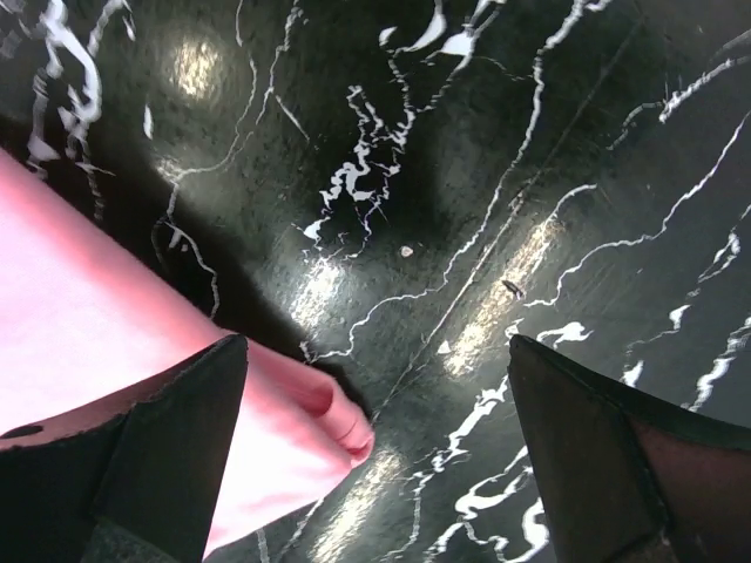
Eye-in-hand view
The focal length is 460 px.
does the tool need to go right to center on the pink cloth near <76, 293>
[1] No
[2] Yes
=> 1
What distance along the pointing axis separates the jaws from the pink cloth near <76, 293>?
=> 18 millimetres
